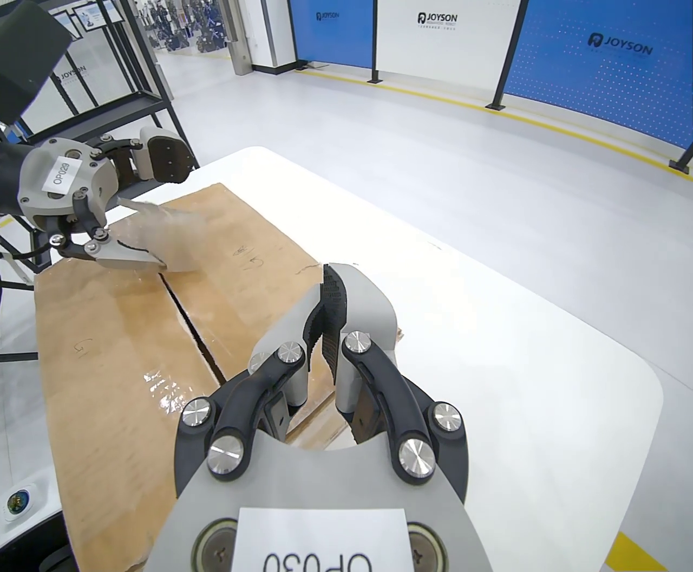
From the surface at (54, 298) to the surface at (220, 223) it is 17.4 cm.
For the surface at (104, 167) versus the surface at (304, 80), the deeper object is the surface at (304, 80).
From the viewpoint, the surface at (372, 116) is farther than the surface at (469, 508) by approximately 207.4 cm.
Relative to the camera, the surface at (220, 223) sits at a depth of 29.4 cm.
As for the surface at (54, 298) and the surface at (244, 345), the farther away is the surface at (54, 298).
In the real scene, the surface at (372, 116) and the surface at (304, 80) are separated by 158.4 cm, point to point.
